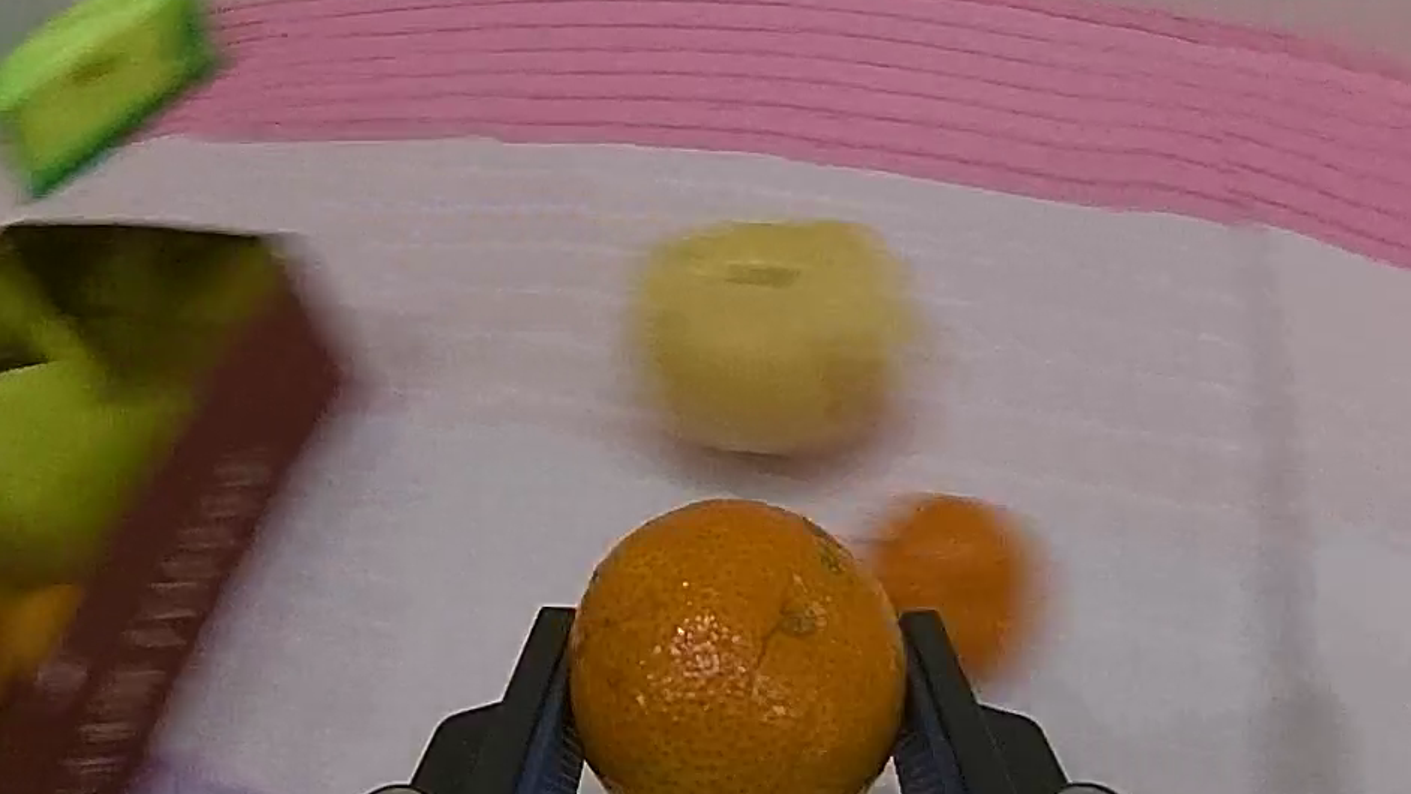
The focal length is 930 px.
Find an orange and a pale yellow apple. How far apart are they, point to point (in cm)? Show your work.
Orange: at (730, 644), depth ≈ 9.8 cm
Pale yellow apple: at (772, 334), depth ≈ 20.2 cm
Difference across the image ≈ 4.1 cm
Depth difference = 20.2 - 9.8 = 10.4 cm
Distance = √(difference across the image² + depth difference²) = √(4.1² + 10.4²) = 11.2 cm
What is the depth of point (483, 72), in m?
0.387
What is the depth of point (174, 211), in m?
0.345
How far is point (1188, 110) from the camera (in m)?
0.327
